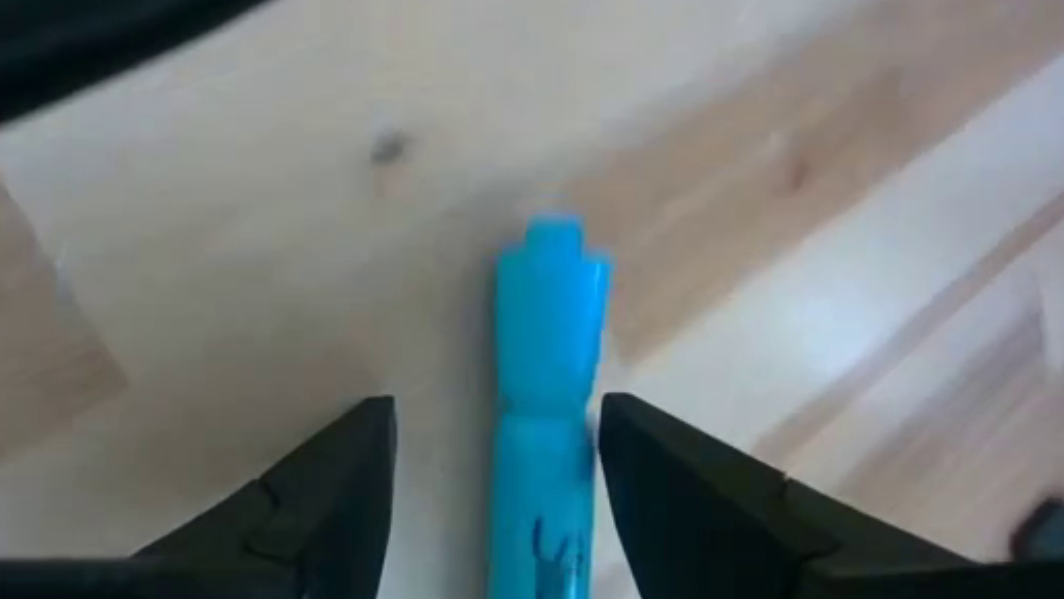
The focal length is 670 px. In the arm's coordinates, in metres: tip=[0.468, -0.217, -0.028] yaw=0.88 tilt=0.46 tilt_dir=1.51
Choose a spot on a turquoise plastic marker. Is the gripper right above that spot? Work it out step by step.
Turquoise plastic marker: pixel (546, 449)
Where the gripper would land: (502, 429)
Offset right in the picture: about -0.001 m
Offset up in the picture: about 0.001 m
Picture right, in the arm's axes = (cos(yaw), sin(yaw)) = (cos(0.88), sin(0.88)) = (0.637, 0.771)
Picture up, in the arm's axes = (-sin(yaw), cos(yaw)) = (-0.771, 0.637)
Move = offset right * picture right + offset up * picture up = -0.001 * (0.637, 0.771) + 0.001 * (-0.771, 0.637) = (-0.001, 0.000) m
Goal = tip + move = (0.468, -0.217) + (-0.001, 0.000) = (0.467, -0.217) m
Distance to move = sqrt((-0.001)^2 + 0.000^2) = 0.001 m
Lined up (within 0.02 m)? 0.001 < 0.02, so yes
